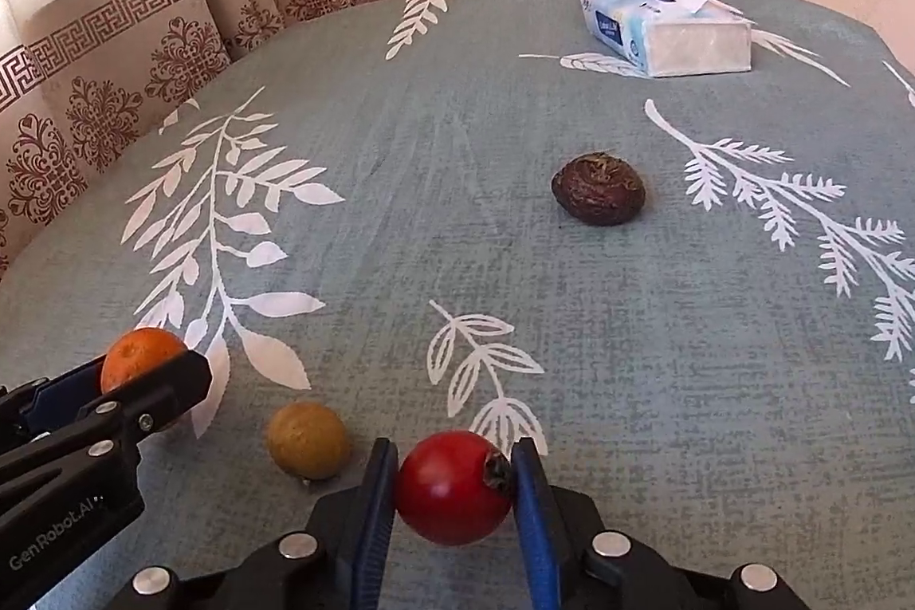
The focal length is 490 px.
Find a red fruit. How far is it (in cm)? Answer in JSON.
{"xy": [453, 493], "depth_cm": 10.7}
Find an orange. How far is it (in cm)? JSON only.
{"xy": [147, 346], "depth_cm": 15.0}
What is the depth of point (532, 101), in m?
0.285
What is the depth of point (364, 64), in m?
0.399
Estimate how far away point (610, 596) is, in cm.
6.9
